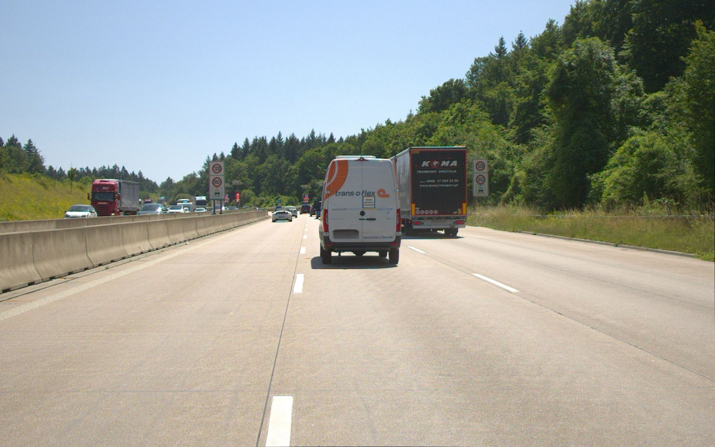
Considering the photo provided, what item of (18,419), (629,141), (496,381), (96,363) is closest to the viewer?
(18,419)

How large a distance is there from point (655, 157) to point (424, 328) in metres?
44.0

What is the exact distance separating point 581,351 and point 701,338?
198 cm

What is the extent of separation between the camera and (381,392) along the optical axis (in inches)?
400

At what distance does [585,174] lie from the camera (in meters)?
70.5

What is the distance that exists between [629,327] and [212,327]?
5070mm

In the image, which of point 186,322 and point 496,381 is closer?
point 496,381

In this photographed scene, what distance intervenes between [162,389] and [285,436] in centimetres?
235

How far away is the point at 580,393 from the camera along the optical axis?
10.1 metres

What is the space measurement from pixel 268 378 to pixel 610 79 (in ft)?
208

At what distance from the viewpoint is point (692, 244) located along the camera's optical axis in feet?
124

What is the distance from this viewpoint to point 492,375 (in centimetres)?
1116

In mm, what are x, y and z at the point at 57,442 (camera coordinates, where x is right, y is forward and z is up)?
(-1883, 8064, -1404)

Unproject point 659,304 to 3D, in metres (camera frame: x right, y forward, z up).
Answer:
(4.51, 18.92, -1.26)

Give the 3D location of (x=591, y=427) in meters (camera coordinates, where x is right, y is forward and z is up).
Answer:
(1.60, 8.64, -1.41)

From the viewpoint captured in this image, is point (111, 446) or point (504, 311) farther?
point (504, 311)

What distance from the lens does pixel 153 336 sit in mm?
14447

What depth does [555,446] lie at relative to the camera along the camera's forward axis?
797 centimetres

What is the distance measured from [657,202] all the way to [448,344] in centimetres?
4074

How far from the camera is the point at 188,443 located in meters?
8.04

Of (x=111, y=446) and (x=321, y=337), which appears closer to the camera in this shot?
(x=111, y=446)

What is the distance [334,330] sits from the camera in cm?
1507

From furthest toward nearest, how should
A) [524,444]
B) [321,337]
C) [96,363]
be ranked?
[321,337], [96,363], [524,444]
